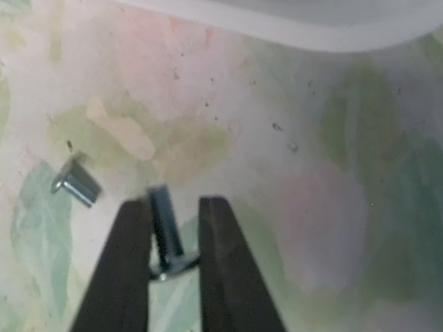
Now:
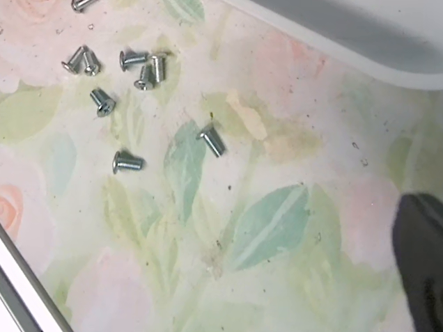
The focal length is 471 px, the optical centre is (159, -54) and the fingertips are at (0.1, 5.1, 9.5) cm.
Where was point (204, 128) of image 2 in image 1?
[62, 169]
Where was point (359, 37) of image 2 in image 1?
out of view
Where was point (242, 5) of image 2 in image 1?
out of view
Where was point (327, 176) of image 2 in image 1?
[249, 182]
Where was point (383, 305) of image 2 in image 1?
out of view
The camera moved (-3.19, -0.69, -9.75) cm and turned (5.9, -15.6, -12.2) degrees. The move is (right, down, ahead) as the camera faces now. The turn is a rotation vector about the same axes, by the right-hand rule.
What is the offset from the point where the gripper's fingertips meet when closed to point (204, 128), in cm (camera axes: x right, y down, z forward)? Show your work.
In image 1: (62, 169)
Lens distortion: small
Without the rotation = (62, 169) rotated by (-5.9, 15.6, 12.2) degrees = (138, 210)
Parallax in y = 210 - 128 = 82 px
Pixels from centre = 210 - (-54) = 264 px
Depth = (focal length · move down - pixels from centre · move ahead) / parallax = (471 · (-0.69) - 264 · (-9.75)) / 82 = (-324.99 - (-2574)) / 82 = 2249.01 / 82 = 27.4 cm
Right of the camera ≈ 2.6 cm
Down from the camera ≈ 9.8 cm
Offset = (right, down, depth) - fingertips = (2.6, 9.8, 27.4) - (0.1, 5.1, 9.5) = (2.5, 4.7, 17.9) cm
If I closed now, would that point be between the fingertips? no
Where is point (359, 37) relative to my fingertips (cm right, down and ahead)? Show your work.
In image 1: out of view, so can't triangulate
Estimated depth ≈ 25.6 cm
Right of the camera ≈ 10.9 cm
Down from the camera ≈ 4.6 cm
Offset = (right, down, depth) - fingertips = (10.9, 4.6, 25.6) - (0.1, 5.1, 9.5) = (10.8, -0.5, 16.1) cm
If I closed now, would that point be between the fingertips? no
